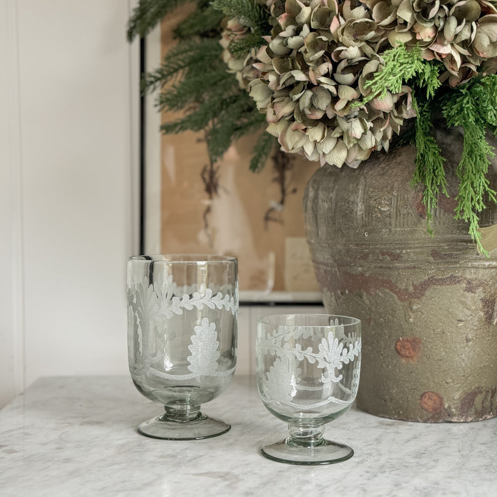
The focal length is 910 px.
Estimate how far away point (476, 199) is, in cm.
72.3
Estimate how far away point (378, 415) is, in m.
0.809
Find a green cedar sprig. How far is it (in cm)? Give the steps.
Pixel: (428, 161)
Edges: (423, 103), (432, 235)
Apparent size = √((432 − 423)² + (235 − 103)²) = 132 px
Real size ≈ 10.8 cm
Distance from the camera = focal length × real size ÷ apparent size = 910 × 10.8 ÷ 132 = 74.5 cm
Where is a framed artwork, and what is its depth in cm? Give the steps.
Pixel: (227, 202)
Edges: (145, 50), (306, 301)
Apparent size = √((306 − 145)² + (301 − 50)²) = 298 px
Real size ≈ 33.4 cm
Distance from the camera = focal length × real size ÷ apparent size = 910 × 33.4 ÷ 298 = 102.0 cm
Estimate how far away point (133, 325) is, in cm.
76.2
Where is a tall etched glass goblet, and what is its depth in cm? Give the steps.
Pixel: (181, 338)
Edges: (181, 254), (181, 439)
Apparent size = 439 − 254 = 185 px
Real size ≈ 15.3 cm
Distance from the camera = focal length × real size ÷ apparent size = 910 × 15.3 ÷ 185 = 75.3 cm
